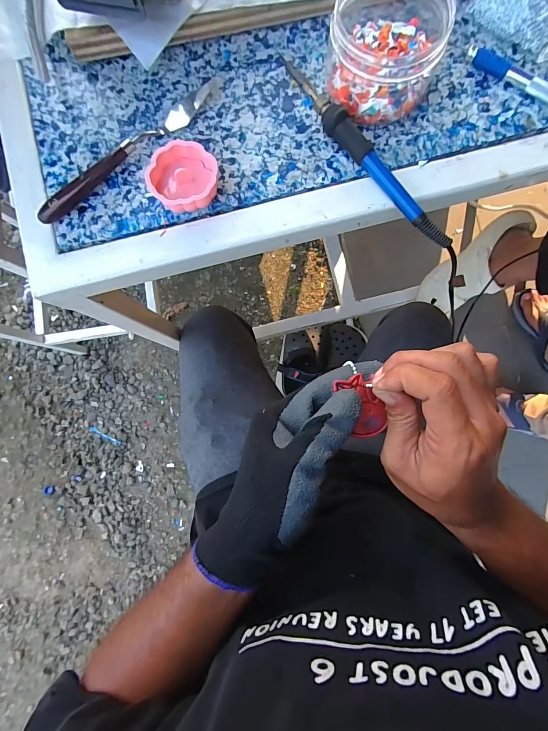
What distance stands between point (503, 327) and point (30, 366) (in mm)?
1496

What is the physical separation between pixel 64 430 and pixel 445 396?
120.6 cm

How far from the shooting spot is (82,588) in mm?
1057

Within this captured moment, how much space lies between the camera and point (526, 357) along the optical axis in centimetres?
97.5

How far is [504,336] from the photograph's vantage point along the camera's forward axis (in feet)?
3.305

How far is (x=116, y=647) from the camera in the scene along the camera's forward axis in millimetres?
270

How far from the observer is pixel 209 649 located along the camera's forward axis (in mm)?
259

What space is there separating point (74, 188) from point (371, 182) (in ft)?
0.849

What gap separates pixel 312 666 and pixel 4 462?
125.7 cm

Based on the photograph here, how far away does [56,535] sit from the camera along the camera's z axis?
106.3cm

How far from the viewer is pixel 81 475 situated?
107.2 cm

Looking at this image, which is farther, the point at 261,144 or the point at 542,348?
the point at 542,348

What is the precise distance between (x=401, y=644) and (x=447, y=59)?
474mm

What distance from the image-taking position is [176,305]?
1.093 metres

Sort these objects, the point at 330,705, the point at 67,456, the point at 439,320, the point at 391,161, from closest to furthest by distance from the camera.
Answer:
the point at 330,705 < the point at 391,161 < the point at 439,320 < the point at 67,456

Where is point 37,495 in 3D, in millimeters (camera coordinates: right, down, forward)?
(-758, 416, 1073)

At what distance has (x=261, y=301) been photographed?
3.571 feet

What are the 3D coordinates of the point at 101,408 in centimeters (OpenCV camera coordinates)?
(-56.1, 13.9, 108.9)

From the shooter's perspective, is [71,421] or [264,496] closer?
[264,496]

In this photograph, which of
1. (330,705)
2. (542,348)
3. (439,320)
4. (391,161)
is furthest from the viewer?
(542,348)

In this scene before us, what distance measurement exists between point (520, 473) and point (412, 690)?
3.474 ft

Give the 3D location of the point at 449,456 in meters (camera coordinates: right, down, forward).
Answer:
(0.105, 0.054, 0.200)
